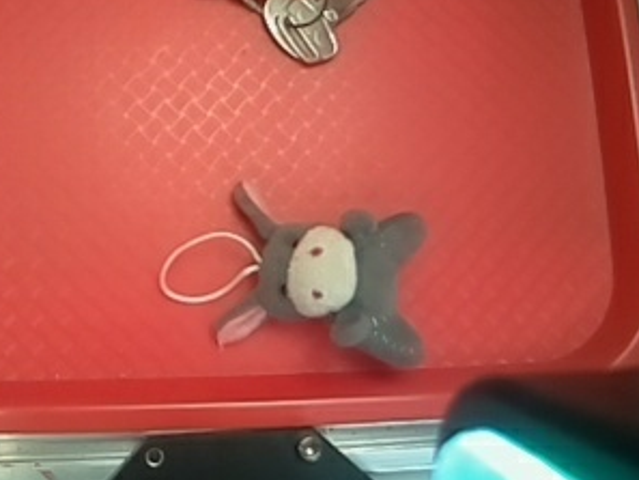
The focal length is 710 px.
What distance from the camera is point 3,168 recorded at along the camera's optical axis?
1.003ft

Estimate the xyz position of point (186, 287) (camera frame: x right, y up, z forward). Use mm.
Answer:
(-59, -22, 317)

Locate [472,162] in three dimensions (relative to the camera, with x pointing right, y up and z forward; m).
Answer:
(0.072, 0.037, 0.351)

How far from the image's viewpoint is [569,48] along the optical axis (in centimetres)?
36.6

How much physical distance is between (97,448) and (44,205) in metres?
0.110

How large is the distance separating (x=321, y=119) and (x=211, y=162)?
0.056 meters

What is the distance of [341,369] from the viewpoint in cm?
32.6

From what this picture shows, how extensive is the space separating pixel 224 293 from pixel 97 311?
0.058 metres

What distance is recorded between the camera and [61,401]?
0.285 metres

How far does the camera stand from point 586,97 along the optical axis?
36.7 centimetres

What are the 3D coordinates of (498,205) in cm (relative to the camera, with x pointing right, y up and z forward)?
(8.3, 1.6, 35.2)

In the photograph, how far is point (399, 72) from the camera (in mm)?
347

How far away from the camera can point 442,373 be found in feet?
1.086

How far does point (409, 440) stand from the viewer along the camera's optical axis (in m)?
0.327

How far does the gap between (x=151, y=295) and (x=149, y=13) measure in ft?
0.437

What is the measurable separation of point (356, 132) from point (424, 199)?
0.146 feet

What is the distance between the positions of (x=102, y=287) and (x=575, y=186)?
8.99 inches

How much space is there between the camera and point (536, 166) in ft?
1.174
